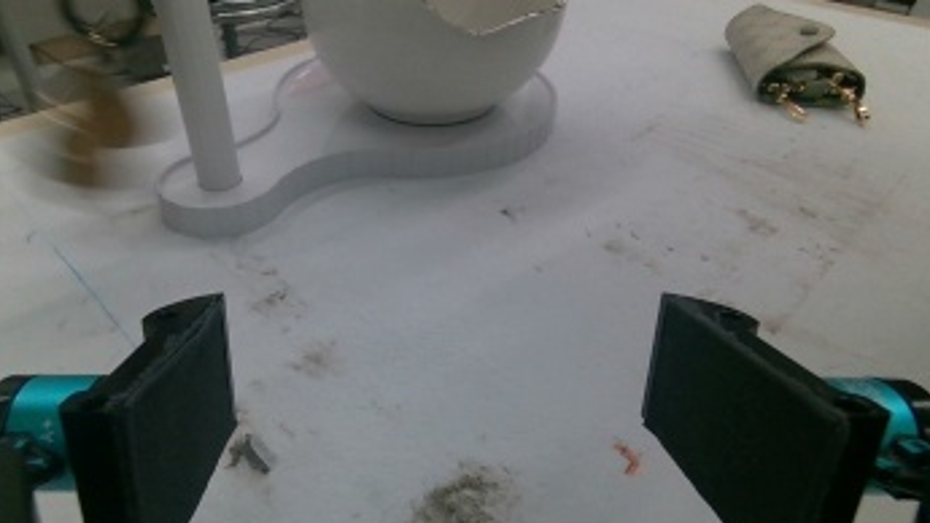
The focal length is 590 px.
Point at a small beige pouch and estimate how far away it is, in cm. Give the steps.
Location: (799, 71)
Edge pixels: (731, 47), (863, 86)
Size in pixels = sqrt((863 - 731)^2 + (86 - 47)^2) = 138 px
True size: about 8.7 cm
Depth = focal length * true size / size in pixels = 590 * 8.7 / 138 = 37.2 cm
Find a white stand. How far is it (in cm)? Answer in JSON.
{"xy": [327, 141], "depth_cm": 30.4}
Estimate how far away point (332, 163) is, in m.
0.294
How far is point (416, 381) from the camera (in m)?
0.200
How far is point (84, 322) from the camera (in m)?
0.221
